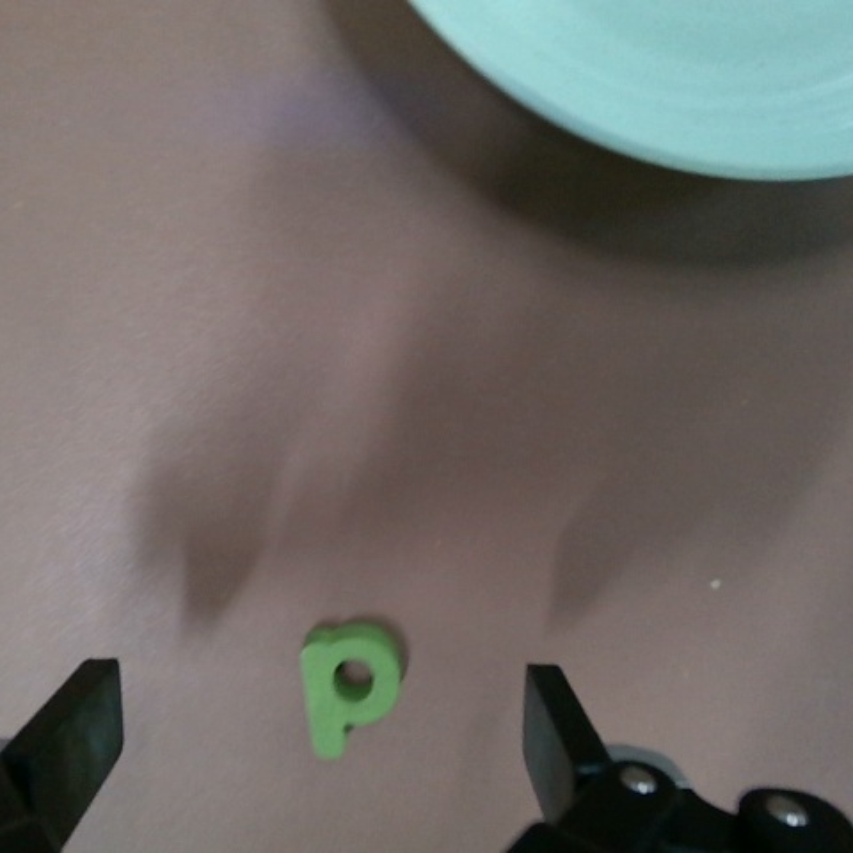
Query: distance gripper fingertips→the blue plate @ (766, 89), in meters?
Result: About 0.166 metres.
